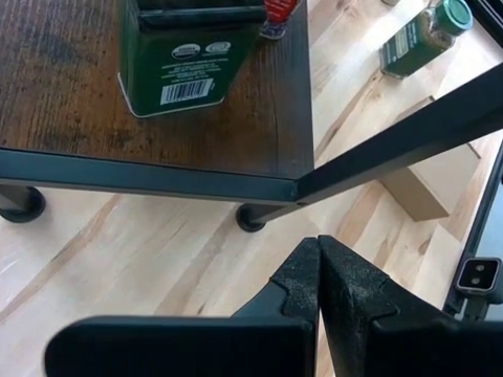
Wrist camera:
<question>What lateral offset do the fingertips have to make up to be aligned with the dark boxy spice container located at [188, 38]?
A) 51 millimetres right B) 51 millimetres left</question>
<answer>B</answer>
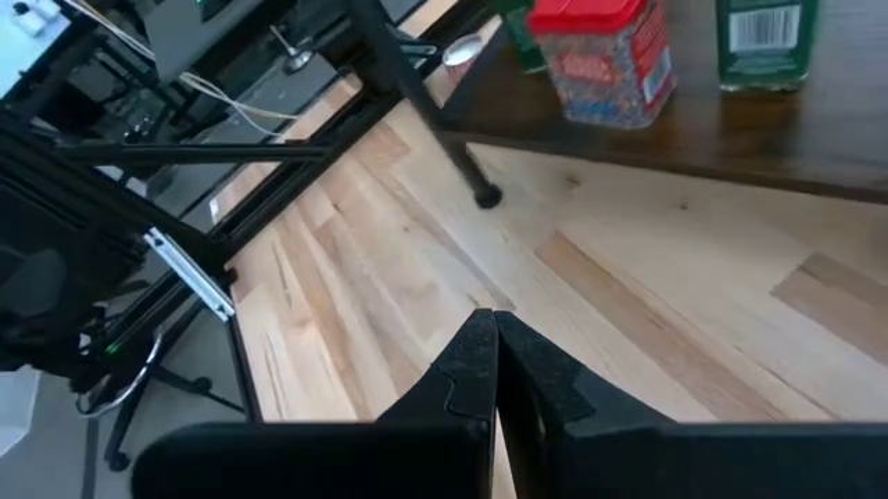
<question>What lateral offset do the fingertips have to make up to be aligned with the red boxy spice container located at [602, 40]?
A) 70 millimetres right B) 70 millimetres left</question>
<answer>A</answer>
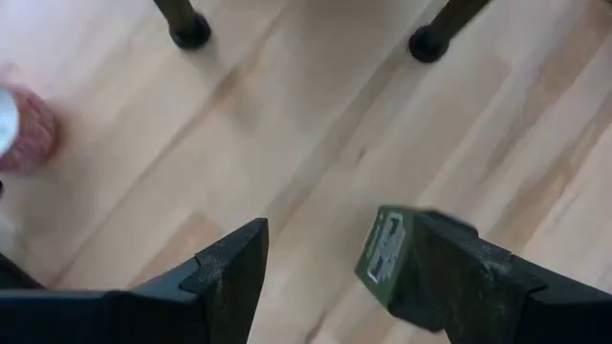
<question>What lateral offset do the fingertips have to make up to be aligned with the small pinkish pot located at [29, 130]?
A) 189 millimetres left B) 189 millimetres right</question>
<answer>A</answer>
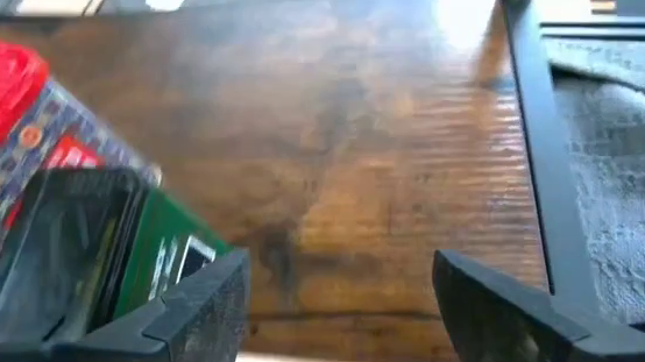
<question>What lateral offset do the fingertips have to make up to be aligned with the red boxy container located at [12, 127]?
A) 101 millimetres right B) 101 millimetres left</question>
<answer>B</answer>
